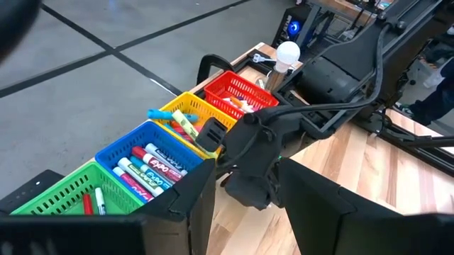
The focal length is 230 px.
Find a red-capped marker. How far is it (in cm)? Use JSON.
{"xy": [153, 162], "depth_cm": 38.7}
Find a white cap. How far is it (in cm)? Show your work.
Location: (287, 53)
Opposite edges: (285, 71), (289, 41)
Size in pixels = sqrt((289 - 285)^2 + (71 - 41)^2) = 30 px
Physical size: about 7.3 cm
Depth = focal length * physical size / size in pixels = 230 * 7.3 / 30 = 56.0 cm
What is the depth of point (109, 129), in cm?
146.3
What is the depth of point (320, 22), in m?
2.52
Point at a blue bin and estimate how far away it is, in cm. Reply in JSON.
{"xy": [149, 134], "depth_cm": 42.1}
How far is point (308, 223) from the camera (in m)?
0.08
